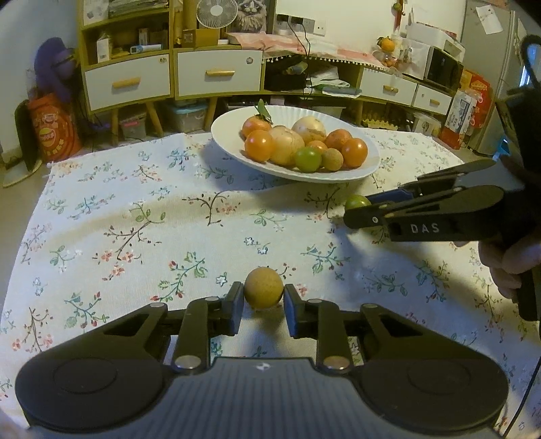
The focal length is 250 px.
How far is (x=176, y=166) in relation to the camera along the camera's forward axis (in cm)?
28.2

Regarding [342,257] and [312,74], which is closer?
[342,257]

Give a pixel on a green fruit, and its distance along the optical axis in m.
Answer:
(357, 202), 0.218 m

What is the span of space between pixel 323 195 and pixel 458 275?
0.570 feet

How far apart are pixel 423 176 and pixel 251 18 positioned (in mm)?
1263

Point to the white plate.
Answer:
(233,148)

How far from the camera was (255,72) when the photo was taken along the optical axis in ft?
3.073

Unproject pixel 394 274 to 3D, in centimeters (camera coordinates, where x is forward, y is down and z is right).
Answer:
(20.1, 3.9, 11.8)

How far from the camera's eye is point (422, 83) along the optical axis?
3.814 ft

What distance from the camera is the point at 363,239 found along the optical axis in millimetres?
231

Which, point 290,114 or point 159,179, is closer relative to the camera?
point 159,179

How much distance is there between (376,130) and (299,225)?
356 millimetres

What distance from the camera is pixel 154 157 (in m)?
0.297

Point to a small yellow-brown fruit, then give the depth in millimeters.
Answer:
(264, 292), 145 millimeters

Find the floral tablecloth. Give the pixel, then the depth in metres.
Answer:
(135, 219), 0.210 metres

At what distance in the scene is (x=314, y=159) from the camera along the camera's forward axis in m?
0.262

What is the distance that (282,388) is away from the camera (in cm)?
5.1

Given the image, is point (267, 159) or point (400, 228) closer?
point (400, 228)

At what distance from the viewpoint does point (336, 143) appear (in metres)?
0.285

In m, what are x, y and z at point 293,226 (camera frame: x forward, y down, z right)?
(0.236, -0.004, 0.029)

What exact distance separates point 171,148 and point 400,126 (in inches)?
63.89
